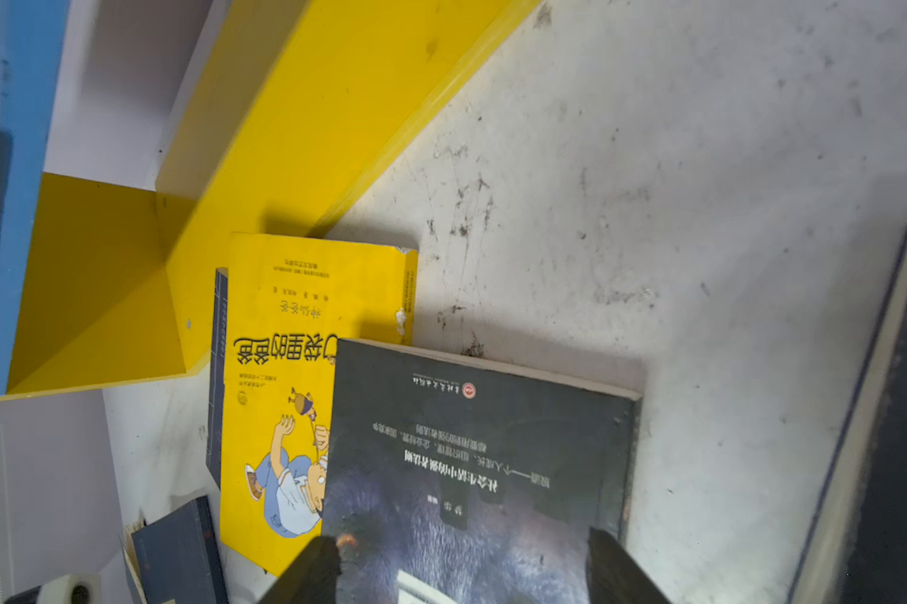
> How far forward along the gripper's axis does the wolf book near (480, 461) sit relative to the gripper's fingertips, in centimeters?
The wolf book near (480, 461) is 7 cm ahead.
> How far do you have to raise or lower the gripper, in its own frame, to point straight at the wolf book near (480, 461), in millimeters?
It's 37 mm down in the gripper's frame.
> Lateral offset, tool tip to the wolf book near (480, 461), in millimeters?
It's 11 mm right.
